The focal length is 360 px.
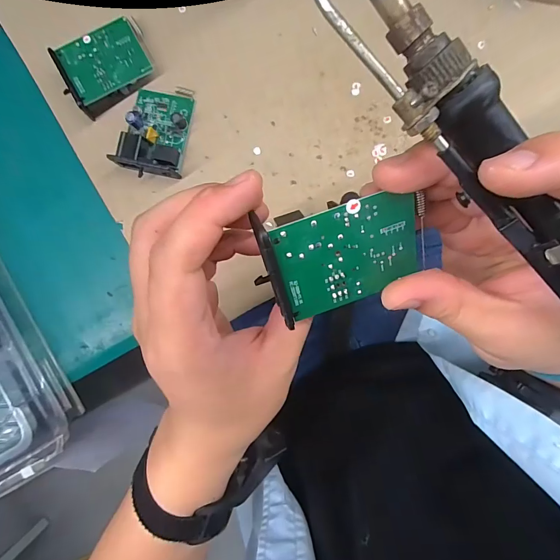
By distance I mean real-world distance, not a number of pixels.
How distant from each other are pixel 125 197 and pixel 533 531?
34.5 cm

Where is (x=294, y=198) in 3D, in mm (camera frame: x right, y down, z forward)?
(12, -67, 291)

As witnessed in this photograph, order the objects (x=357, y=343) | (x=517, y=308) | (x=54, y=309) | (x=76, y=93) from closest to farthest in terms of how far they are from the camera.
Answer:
(x=517, y=308) < (x=76, y=93) < (x=54, y=309) < (x=357, y=343)

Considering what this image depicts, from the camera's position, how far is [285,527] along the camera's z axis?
248 mm

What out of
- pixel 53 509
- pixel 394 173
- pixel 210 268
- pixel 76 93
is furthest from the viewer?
pixel 53 509

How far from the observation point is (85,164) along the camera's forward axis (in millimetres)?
300

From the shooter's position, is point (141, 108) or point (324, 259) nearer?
point (324, 259)

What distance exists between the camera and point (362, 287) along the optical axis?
0.547 feet

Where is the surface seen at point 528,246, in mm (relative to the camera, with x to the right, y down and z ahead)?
(94, -13, 136)

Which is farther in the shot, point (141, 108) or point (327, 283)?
point (141, 108)

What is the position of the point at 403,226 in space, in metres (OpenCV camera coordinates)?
(0.053, -0.023, 0.154)

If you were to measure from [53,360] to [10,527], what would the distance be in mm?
1261

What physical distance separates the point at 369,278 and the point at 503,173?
0.071 metres

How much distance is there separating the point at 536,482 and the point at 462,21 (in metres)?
0.316

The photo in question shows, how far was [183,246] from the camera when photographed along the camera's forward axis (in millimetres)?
134

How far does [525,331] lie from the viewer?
0.161m

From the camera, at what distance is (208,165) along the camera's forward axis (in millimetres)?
295

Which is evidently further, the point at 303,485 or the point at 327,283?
the point at 303,485

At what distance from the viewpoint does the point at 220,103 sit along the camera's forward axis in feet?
0.952

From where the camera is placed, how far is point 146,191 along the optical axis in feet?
0.988

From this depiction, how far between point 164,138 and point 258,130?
78 millimetres

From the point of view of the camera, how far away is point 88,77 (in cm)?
27.8

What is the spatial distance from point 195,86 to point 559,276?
28.1 cm
